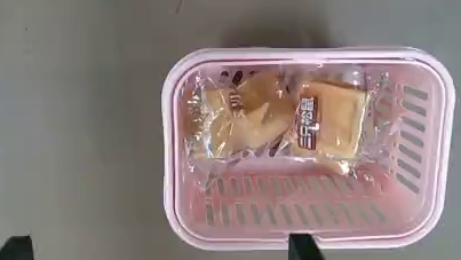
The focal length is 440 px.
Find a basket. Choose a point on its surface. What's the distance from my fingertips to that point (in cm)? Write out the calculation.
Where the fingertips would meet: at (164, 237), depth: about 15.6 cm
Basket: at (303, 213), depth: about 48.7 cm
Forward = object depth - fingertip depth = 48.7 - 15.6 = 33.1 cm
Right of the fingertips: about 13.5 cm
Down from the fingertips: about 9.0 cm
Distance = sqrt(forward^2 + right^2 + down^2) = sqrt(33.1^2 + 13.5^2 + 9.0^2) = 36.9 cm
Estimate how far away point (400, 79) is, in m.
0.451
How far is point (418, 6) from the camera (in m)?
0.546
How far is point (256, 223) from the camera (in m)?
0.471
